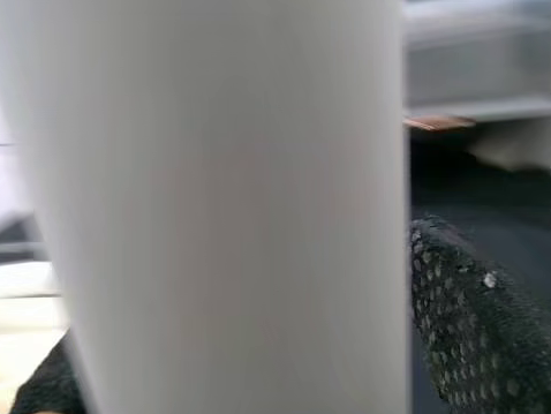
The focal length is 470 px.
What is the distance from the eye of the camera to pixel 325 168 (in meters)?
0.053

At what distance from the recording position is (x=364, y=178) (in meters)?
0.056

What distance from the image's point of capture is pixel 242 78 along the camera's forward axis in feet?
0.160

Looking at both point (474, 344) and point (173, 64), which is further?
point (474, 344)

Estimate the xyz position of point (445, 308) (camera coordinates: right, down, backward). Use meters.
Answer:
(0.027, 0.016, -0.075)

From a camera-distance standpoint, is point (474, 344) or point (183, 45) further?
point (474, 344)

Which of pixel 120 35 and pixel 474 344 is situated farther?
pixel 474 344

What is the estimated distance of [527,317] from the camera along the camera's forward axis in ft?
0.208

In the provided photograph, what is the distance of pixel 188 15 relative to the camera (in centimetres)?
4.6

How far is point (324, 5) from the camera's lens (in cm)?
4.9

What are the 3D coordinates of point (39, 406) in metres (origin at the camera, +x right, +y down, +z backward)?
(-0.031, 0.026, -0.059)

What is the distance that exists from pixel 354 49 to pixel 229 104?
0.050 ft

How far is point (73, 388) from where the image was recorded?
6.2 centimetres

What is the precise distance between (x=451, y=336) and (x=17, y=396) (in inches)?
2.52

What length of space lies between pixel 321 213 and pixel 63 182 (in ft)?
0.101

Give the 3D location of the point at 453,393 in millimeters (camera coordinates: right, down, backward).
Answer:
(27, 29, -73)

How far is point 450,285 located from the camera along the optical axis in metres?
0.074

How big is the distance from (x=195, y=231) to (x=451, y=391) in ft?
0.162

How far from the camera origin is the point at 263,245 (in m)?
0.053

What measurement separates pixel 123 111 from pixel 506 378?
5.8cm
